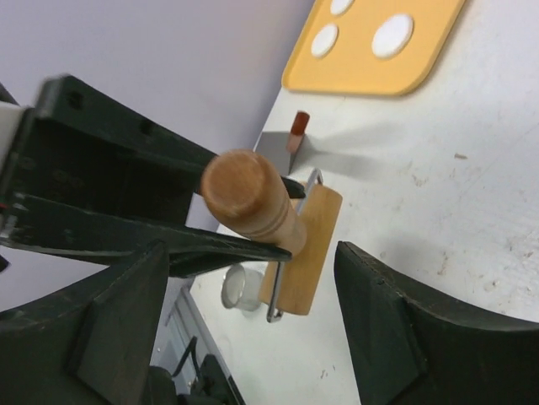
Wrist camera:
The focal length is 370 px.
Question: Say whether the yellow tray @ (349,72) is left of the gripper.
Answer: No

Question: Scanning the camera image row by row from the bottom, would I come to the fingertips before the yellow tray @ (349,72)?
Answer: Yes

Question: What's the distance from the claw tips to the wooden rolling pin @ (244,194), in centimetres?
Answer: 3.3 cm

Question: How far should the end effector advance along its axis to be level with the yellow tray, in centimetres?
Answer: 36.2 cm

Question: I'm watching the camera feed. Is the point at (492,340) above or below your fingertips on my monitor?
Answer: Below

